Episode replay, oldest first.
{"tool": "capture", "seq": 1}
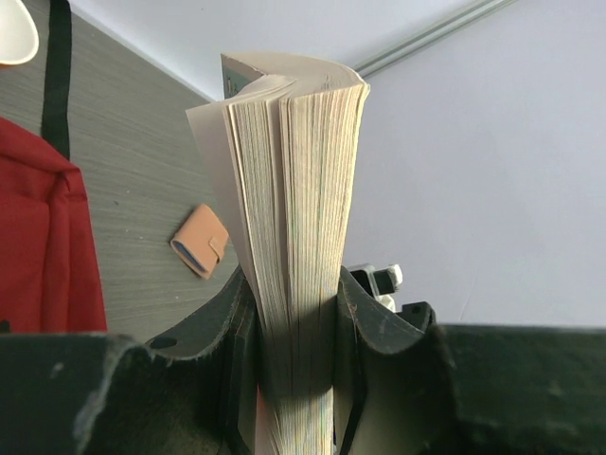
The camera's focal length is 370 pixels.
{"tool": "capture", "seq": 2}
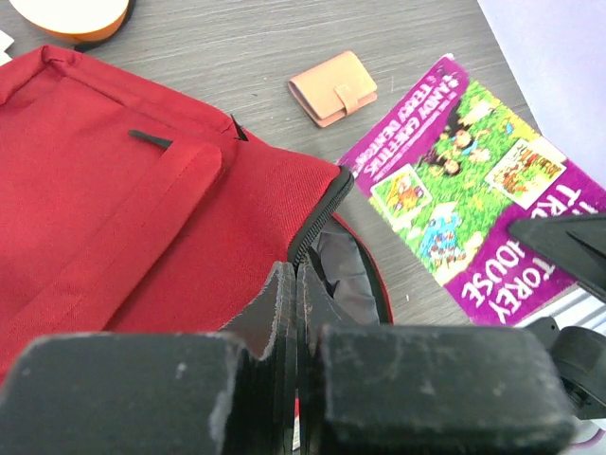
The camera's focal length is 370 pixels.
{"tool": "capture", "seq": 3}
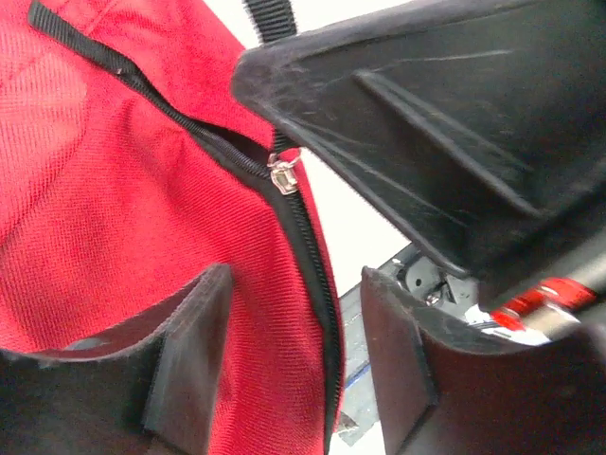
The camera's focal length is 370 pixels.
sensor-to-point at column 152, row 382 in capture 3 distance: 7 cm.
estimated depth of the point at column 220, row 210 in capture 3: 17 cm.
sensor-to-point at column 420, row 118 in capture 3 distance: 8 cm.
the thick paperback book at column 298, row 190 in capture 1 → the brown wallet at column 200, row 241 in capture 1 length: 48 cm.
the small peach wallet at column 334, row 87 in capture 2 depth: 49 cm.
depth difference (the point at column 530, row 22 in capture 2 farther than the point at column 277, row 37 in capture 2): 9 cm.
